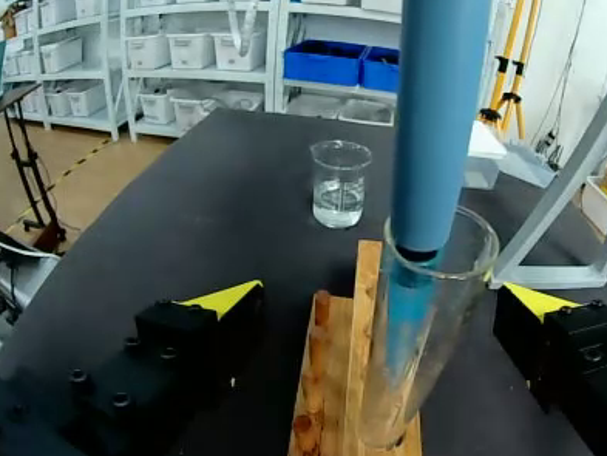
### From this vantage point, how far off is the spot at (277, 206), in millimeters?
406 mm.

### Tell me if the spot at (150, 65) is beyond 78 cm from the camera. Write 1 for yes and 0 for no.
1

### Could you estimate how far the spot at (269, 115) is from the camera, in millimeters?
641 mm.

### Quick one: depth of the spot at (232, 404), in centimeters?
21.8 cm.

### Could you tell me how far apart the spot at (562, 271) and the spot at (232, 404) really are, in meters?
0.354 m.

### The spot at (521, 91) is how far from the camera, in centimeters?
180.3 cm.

